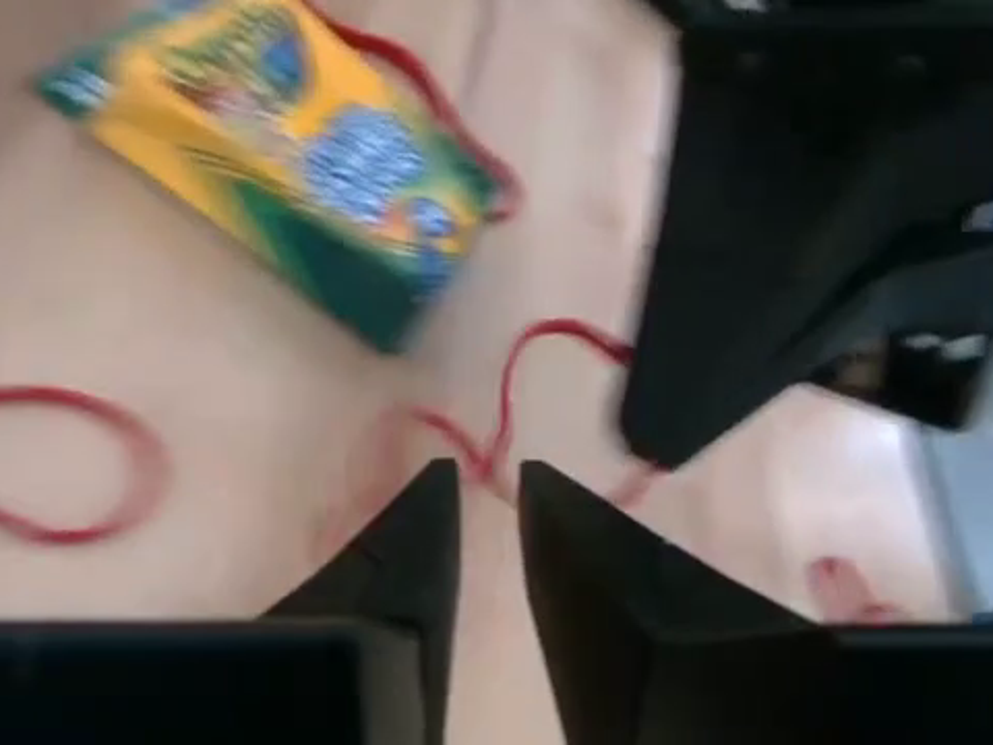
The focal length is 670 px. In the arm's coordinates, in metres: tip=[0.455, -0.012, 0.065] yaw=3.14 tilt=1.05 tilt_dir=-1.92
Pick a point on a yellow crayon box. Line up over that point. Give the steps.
Yellow crayon box: at (226, 94)
Spot straight below the gripper: (332, 598)
Gap right in the picture ≈ -0.054 m
Gap up in the picture ≈ 0.112 m
Picture right, in the arm's axes = (cos(yaw), sin(yaw)) = (cos(3.14), sin(3.14)) = (-1.000, 0.002)
Picture up, in the arm's axes = (-sin(yaw), cos(yaw)) = (-0.002, -1.000)
Move = gap right × picture right + gap up × picture up = -0.054 × (-1.000, 0.002) + 0.112 × (-0.002, -1.000) = (0.054, -0.112) m
Target = tip + move = (0.455, -0.012) + (0.054, -0.112) = (0.509, -0.124) m
Length of the move = √(0.054² + (-0.112)²) = 0.124 m
Lined up before moving (within 0.02 m)? 0.124 ≥ 0.02, so no
